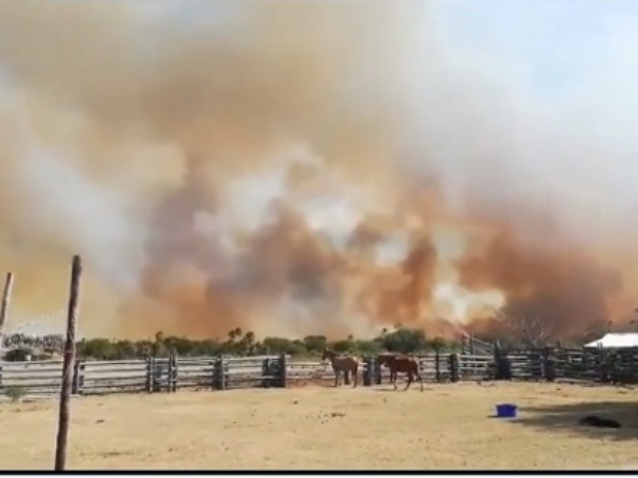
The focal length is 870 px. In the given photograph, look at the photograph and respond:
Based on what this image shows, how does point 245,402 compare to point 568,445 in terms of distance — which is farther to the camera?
point 245,402

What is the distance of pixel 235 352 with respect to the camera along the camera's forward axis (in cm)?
2414

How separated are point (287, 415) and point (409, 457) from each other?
4.11m

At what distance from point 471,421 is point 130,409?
5.15m

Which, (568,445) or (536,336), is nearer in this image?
(568,445)

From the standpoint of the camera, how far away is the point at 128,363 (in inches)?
676

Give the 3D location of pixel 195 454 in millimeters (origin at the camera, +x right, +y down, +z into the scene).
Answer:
(-1159, 2014, 8123)

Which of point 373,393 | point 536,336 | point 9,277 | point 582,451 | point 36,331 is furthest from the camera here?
point 536,336

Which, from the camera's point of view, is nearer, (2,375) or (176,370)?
(2,375)

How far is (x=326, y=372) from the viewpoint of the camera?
20.1 m

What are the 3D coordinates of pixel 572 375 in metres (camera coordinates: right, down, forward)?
(6.23, 3.35, 21.61)

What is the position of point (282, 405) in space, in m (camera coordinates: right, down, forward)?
(-0.57, 2.62, 13.73)

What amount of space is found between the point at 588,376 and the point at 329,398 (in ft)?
28.4

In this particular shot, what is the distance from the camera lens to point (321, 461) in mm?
7700

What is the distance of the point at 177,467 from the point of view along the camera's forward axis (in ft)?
24.4

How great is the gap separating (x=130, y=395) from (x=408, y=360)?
5.77 m

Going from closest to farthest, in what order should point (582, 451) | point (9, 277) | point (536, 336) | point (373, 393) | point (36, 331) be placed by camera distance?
point (582, 451) → point (9, 277) → point (36, 331) → point (373, 393) → point (536, 336)

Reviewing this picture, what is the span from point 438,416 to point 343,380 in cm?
849

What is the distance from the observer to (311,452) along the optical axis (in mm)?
8159

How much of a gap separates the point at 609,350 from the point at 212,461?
16.1 m

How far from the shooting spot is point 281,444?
28.6 ft

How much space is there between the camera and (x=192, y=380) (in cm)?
1794

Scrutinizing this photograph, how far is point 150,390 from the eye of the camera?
17203 mm
